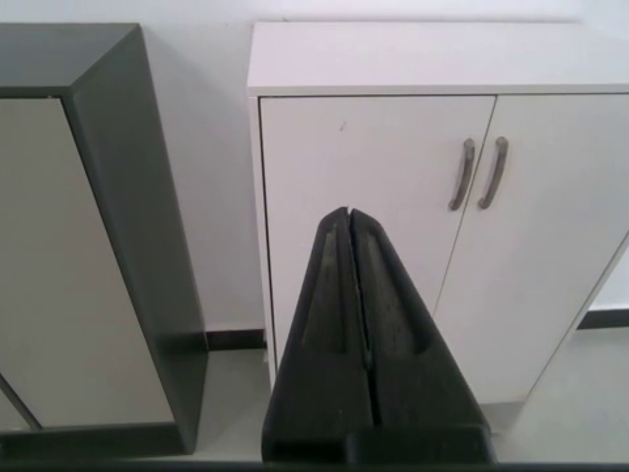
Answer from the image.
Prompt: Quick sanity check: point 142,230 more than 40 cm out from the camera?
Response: Yep.

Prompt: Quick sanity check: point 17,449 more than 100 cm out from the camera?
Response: Nope.

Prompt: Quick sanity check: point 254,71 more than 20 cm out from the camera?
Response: Yep.

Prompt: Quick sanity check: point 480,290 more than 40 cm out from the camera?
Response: Yep.

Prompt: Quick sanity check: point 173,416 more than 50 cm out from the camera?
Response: Yep.

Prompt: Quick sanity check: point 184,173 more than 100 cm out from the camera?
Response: Nope.

